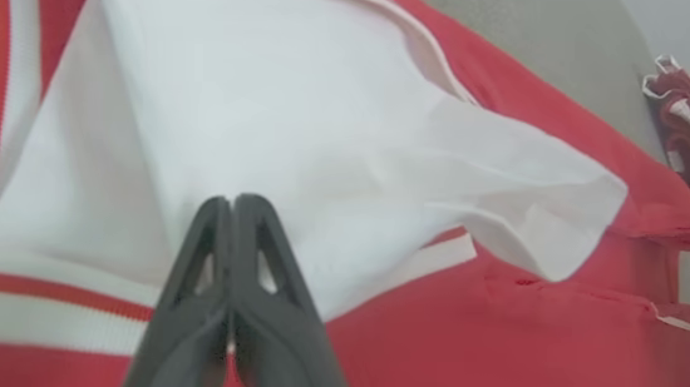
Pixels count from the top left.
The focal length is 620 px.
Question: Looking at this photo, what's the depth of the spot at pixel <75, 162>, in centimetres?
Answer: Depth: 12.9 cm.

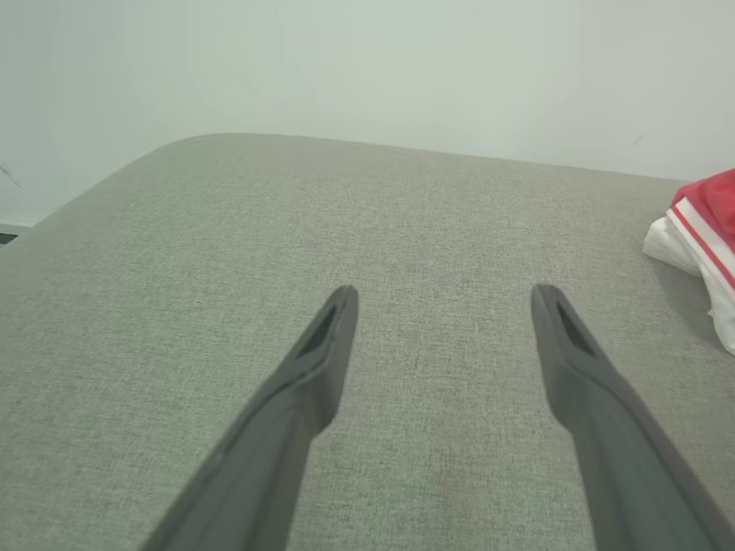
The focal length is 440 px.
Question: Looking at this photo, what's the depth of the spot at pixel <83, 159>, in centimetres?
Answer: Depth: 78.3 cm.

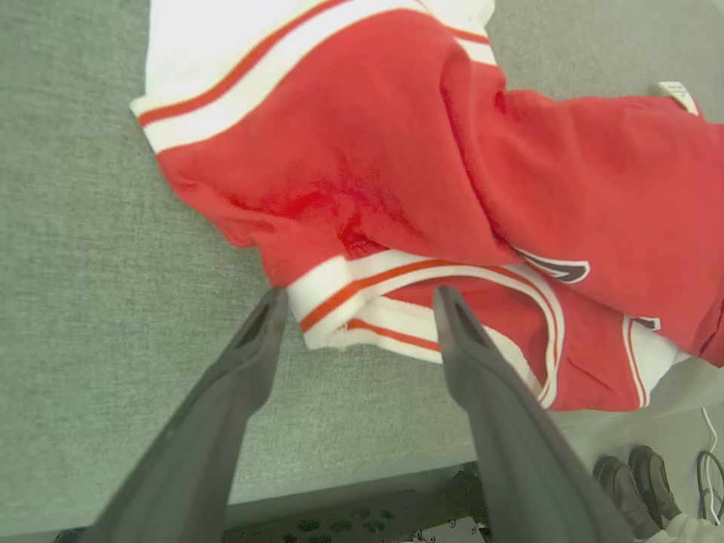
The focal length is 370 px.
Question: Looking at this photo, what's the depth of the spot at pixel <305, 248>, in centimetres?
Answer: Depth: 11.8 cm.

